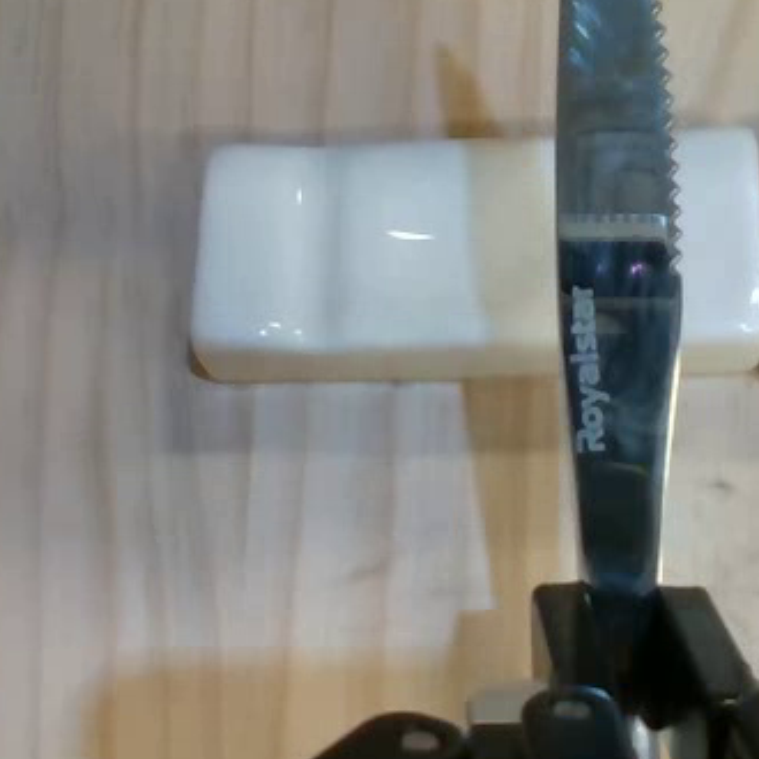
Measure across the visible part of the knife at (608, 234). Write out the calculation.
Actual size ≈ 1.5 cm
Endpoints: (556, 237), (676, 232)
Size in pixels = √((676 - 556)² + (237 - 232)²) = 120 px
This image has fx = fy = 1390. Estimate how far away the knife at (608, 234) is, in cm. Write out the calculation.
Distance from the camera = focal length · actual size / size in pixels = 1390 · 1.5 / 120 = 17.4 cm
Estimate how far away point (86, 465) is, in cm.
27.4
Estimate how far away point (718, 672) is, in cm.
15.2
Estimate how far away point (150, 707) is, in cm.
26.5
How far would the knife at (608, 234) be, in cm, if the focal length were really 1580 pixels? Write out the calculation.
Distance from the camera = focal length · actual size / size in pixels = 1580 · 1.5 / 120 = 19.8 cm
